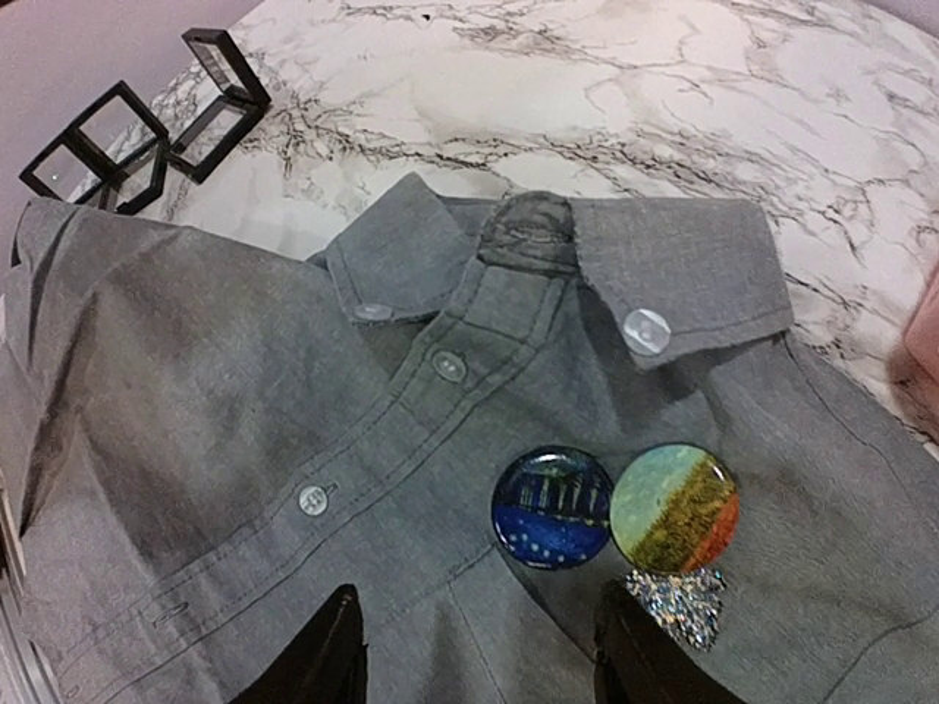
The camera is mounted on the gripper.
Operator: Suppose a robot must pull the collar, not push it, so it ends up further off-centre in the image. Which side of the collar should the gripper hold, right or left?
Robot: right
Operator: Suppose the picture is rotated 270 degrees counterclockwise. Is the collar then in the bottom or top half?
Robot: bottom
